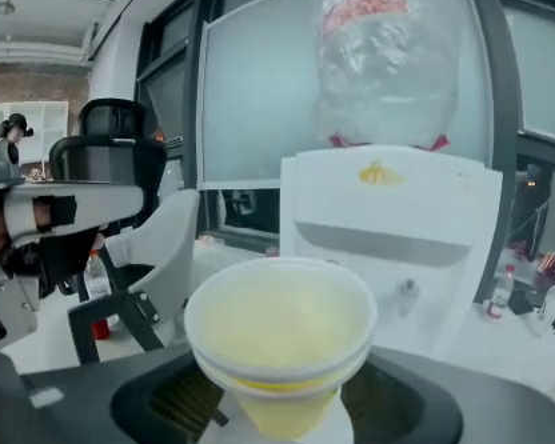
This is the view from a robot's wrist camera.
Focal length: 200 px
distance from camera to the small tap? Roughly is fine. Tell me briefly. Not visible? Then just say null.
Answer: It's roughly 257 mm from the lens.
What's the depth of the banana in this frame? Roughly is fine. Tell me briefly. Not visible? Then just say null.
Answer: null
So how far away from us is pixel (x=190, y=160) in this picture? Roughly is fine. Tell me briefly.
Answer: Close to 1293 mm.
If I'm looking through this camera, how far away is pixel (x=274, y=222)? Roughly is fine. Tell me briefly.
Answer: The depth is 1233 mm.
